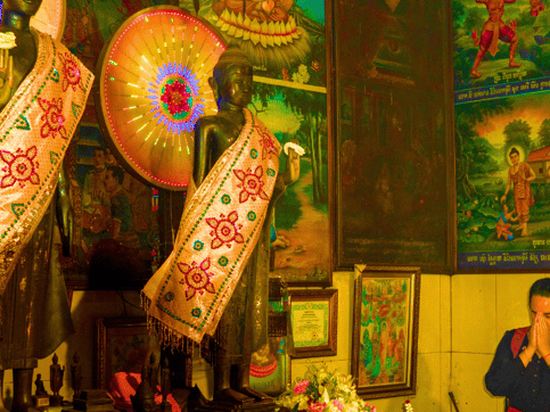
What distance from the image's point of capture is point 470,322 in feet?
26.6

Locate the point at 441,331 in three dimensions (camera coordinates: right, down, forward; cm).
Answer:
(138, 105, 816)

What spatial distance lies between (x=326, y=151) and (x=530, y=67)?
193 cm

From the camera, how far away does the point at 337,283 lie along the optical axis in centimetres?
729

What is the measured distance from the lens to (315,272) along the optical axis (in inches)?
278

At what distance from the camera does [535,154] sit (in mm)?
7871

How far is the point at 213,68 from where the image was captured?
5.56 meters

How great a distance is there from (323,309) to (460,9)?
2.99 metres

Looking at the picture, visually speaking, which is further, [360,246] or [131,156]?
[360,246]

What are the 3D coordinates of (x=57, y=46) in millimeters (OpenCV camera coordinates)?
(-976, -718, 4324)

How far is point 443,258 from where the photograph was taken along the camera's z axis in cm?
817

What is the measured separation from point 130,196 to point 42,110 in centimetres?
176

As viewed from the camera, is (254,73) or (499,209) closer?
(254,73)

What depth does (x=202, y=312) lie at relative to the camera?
4.81 m

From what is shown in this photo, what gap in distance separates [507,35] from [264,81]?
236 centimetres

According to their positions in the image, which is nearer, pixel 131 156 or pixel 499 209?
pixel 131 156

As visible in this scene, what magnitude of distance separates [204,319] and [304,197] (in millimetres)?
2401

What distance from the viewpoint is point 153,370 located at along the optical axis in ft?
15.1

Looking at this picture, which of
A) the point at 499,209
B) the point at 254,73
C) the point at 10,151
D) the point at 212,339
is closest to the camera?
the point at 10,151

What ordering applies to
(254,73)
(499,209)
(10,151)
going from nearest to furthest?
1. (10,151)
2. (254,73)
3. (499,209)

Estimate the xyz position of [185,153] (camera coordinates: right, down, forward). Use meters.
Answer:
(-0.54, -0.32, 5.84)

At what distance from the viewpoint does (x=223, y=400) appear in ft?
16.2

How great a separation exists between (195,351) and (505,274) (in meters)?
3.38
